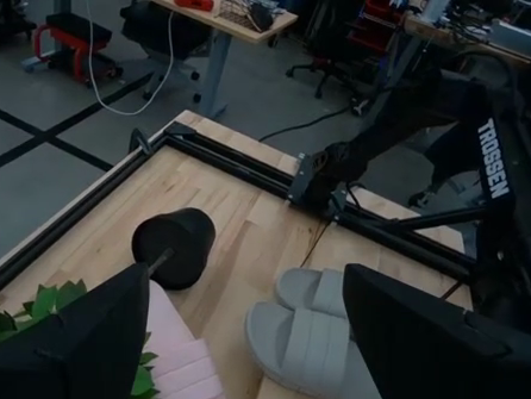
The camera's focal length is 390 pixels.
[request] When the wrist drifts left in the image from above the green plant, is it going away from or toward the grey slide at <307, 356>?
[reply] Away from
[request] If a scanner bar swept this photo starting at its right side, which would it pass over later, the pink slide at <188, 382> or the green plant?
[reply] The green plant
